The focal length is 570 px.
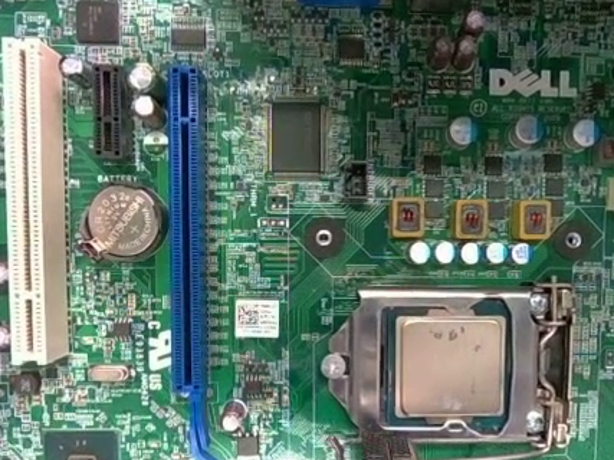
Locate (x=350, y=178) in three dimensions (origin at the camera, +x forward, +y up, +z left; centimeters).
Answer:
(16.2, 1.4, -1.2)

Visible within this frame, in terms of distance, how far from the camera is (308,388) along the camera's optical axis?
16.8 cm

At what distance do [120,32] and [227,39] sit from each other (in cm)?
3.1

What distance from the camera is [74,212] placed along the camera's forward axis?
0.171m

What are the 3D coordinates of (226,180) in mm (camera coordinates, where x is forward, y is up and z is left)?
(171, 14, 23)

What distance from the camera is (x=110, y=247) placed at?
6.54 inches

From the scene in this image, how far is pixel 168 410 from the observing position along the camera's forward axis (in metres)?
0.170

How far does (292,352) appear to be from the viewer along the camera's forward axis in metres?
0.169

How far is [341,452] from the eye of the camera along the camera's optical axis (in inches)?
6.57

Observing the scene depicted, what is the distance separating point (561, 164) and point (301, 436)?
0.370 ft

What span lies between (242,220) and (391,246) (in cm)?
4.5

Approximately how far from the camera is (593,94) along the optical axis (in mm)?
165

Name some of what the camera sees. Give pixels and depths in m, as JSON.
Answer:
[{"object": "metal-framed socket", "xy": [371, 357], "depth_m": 0.164}, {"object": "green motherboard", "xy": [337, 112], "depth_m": 0.170}, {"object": "cpu", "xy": [450, 368], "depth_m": 0.161}]

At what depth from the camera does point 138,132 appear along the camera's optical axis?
172mm

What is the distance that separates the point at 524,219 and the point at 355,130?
55 mm
